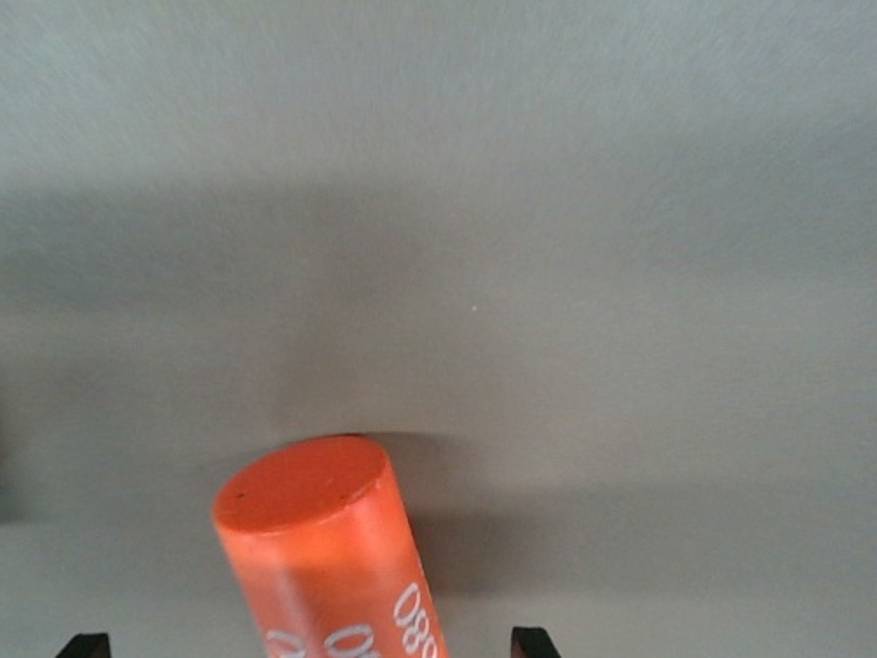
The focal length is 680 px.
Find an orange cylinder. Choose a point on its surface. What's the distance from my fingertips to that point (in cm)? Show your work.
Where the fingertips would meet: pixel (315, 645), depth ≈ 16.4 cm
Orange cylinder: pixel (311, 520), depth ≈ 15.3 cm
Forward = object depth - fingertip depth = 15.3 - 16.4 = -1.1 cm
Right of the fingertips ≈ 0.0 cm
Down from the fingertips ≈ -3.3 cm
Distance = sqrt(forward^2 + right^2 + down^2) = sqrt((-1.1)^2 + 0.0^2 + (-3.3)^2) = 3.5 cm
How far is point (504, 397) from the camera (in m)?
0.176
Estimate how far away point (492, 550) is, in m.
0.195
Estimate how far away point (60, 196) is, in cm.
16.9
